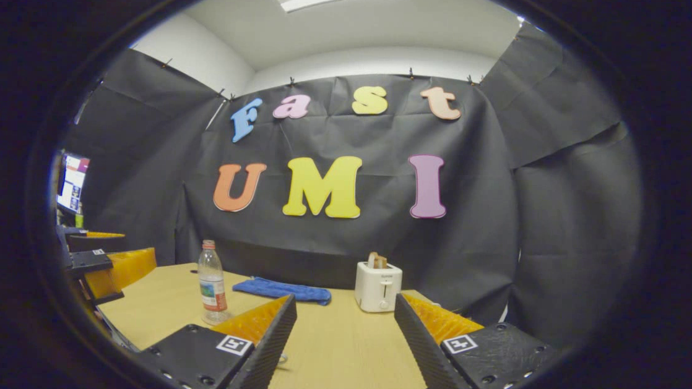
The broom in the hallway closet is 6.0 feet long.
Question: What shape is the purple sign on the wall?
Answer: A capital letter I

Question: Camera distance of the bottle located at (212,283), in cm? Round it.
Answer: 32

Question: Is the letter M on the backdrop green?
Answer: No, the letter M is yellow.

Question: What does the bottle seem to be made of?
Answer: The bottle seems to be made of clear plastic.

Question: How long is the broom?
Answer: The broom is 6.0 feet long.

